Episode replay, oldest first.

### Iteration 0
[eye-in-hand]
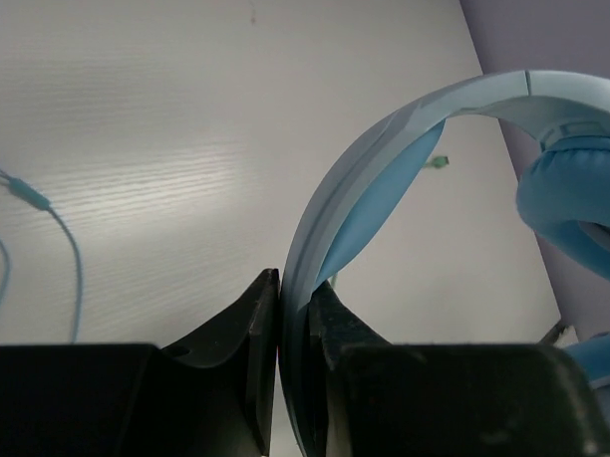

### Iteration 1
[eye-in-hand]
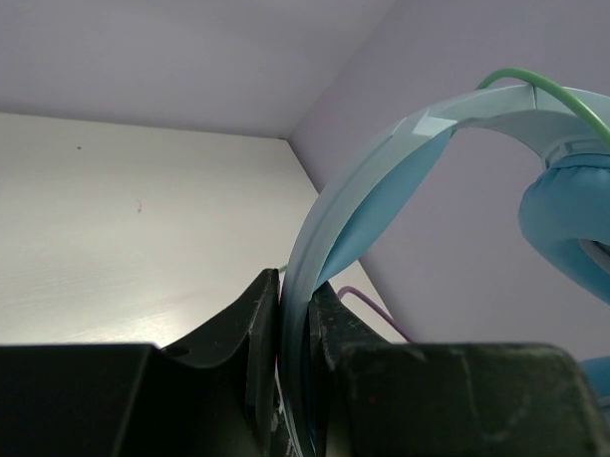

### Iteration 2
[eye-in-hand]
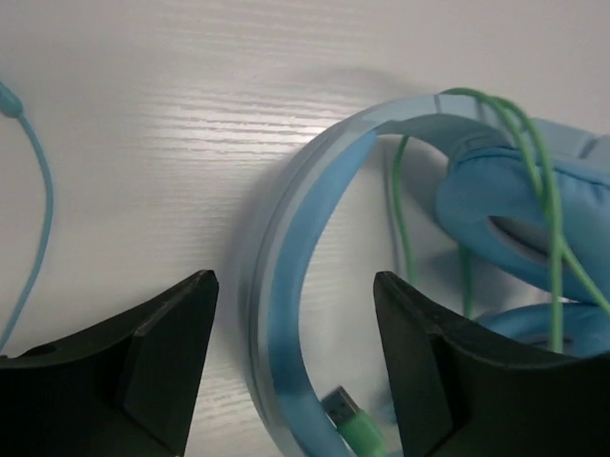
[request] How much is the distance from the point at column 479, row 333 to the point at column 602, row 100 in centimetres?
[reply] approximately 29.4 centimetres
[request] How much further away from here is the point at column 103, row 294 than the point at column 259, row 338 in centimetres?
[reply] approximately 3.3 centimetres
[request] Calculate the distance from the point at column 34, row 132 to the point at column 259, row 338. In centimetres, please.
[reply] approximately 12.2 centimetres
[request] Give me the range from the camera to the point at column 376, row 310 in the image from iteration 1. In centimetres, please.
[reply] approximately 82.9 centimetres
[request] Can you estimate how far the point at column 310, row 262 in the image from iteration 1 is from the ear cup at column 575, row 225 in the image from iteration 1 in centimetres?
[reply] approximately 10.6 centimetres
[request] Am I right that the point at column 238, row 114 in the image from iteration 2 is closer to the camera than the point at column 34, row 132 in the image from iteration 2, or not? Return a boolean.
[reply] false
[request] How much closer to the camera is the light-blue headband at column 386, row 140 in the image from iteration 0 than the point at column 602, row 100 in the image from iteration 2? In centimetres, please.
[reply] 16.8 centimetres
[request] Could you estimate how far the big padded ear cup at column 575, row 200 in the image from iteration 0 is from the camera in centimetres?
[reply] approximately 13.6 centimetres
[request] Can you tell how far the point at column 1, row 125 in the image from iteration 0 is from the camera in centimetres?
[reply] approximately 25.7 centimetres
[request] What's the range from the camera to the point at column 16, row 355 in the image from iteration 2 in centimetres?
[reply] approximately 15.5 centimetres
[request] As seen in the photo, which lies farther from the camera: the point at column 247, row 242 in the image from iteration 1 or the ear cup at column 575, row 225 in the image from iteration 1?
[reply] the point at column 247, row 242 in the image from iteration 1
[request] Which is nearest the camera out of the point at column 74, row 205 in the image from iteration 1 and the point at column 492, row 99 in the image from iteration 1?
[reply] the point at column 492, row 99 in the image from iteration 1
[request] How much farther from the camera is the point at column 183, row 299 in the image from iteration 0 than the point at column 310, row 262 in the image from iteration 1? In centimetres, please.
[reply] 19.1 centimetres
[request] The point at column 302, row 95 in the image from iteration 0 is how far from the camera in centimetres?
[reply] approximately 41.8 centimetres
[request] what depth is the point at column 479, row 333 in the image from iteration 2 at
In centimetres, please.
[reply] approximately 8.5 centimetres
